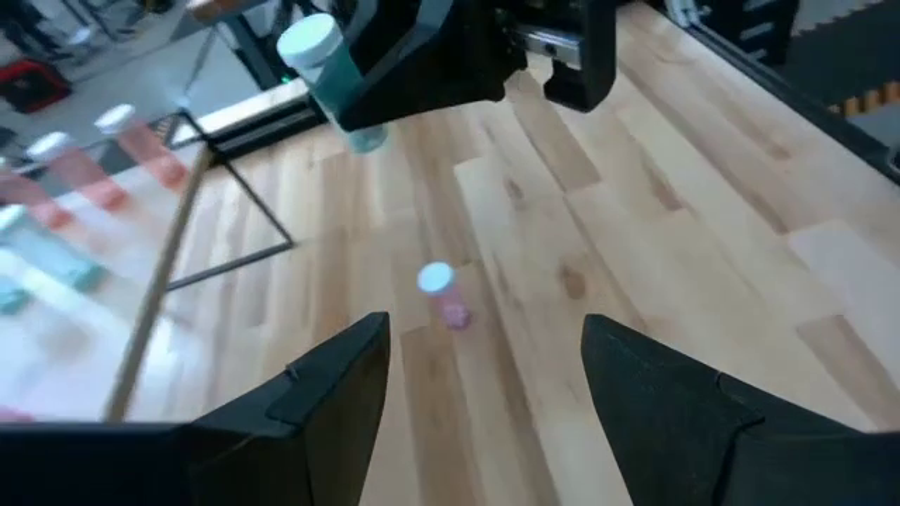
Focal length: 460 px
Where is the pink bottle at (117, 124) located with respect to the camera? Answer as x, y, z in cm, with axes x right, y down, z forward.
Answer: (-25.1, -9.9, 33.7)
